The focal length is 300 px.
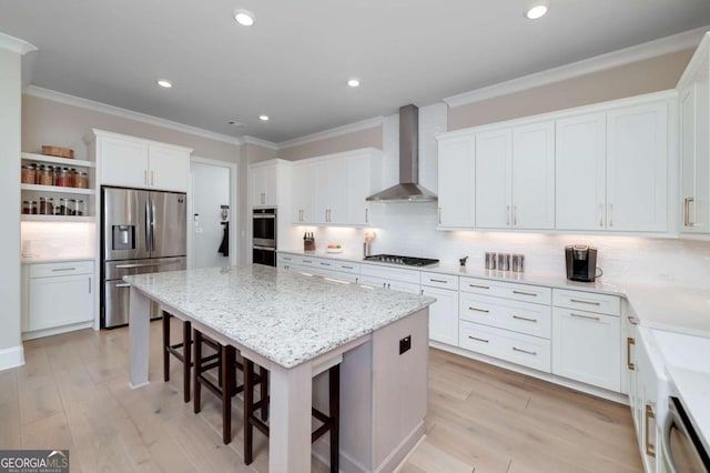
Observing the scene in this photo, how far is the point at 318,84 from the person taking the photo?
130 inches

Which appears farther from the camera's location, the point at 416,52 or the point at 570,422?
the point at 416,52

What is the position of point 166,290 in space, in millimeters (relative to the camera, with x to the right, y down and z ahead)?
(-1280, 366, 2055)

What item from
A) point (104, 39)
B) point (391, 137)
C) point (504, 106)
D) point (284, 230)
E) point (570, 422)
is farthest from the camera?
point (284, 230)

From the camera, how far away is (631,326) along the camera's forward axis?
2004 millimetres

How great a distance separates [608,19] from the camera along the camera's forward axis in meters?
2.18

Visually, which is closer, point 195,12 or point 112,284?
point 195,12

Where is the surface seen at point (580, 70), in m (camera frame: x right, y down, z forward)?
(2.09, -1.54, 2.79)

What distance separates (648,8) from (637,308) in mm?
2032

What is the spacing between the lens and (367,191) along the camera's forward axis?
163 inches

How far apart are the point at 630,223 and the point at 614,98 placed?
3.81ft

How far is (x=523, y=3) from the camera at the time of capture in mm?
2045

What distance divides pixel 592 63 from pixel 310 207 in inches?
146

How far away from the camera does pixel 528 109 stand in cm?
311

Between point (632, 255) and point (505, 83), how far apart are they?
6.66ft

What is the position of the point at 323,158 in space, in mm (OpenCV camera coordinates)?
(-479, -1184, 4570)

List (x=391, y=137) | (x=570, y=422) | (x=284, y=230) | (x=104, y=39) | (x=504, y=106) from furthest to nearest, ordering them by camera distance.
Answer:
(x=284, y=230), (x=391, y=137), (x=504, y=106), (x=104, y=39), (x=570, y=422)

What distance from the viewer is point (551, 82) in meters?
2.97

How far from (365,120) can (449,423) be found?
3.83m

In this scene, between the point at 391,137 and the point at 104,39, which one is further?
the point at 391,137

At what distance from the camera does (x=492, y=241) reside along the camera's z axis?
3.34 meters

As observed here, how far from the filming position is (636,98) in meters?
2.33

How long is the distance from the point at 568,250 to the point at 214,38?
3.52 meters
